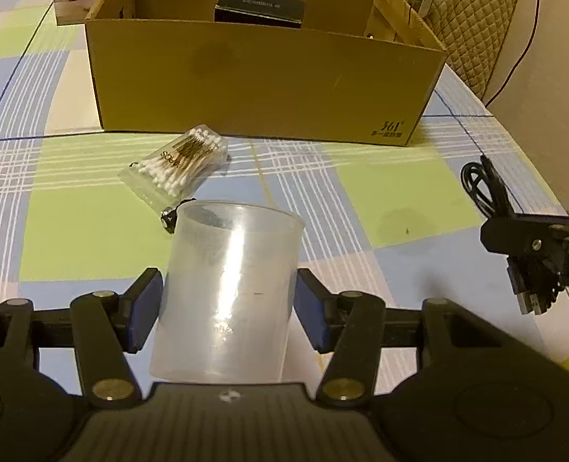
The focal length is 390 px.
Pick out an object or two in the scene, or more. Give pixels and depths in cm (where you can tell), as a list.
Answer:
- clear plastic cup [226, 296]
- open cardboard box [266, 84]: 33.7 cm
- black box [259, 5]: 31.0 cm

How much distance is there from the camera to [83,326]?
0.263ft

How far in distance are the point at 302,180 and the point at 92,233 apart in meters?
0.20

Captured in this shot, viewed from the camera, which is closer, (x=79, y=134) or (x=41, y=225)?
(x=41, y=225)

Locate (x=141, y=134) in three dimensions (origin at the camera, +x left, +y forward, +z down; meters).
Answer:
(0.143, 0.368, -0.096)

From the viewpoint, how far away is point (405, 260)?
1.116 feet

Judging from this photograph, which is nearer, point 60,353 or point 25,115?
point 60,353

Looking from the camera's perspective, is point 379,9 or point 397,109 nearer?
point 397,109

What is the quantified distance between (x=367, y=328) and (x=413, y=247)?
279mm

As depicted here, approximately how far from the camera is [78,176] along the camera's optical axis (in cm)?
32.3

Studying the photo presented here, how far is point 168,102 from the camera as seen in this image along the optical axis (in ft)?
1.12

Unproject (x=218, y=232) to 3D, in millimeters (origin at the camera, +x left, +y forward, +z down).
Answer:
(24, 140, 1)

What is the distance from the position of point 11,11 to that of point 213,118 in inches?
18.47

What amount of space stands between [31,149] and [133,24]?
0.558 ft

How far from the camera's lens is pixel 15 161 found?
0.32m

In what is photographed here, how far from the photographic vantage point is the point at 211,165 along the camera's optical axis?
348 mm

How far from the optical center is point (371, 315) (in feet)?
0.32

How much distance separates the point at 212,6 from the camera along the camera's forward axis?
45.5cm
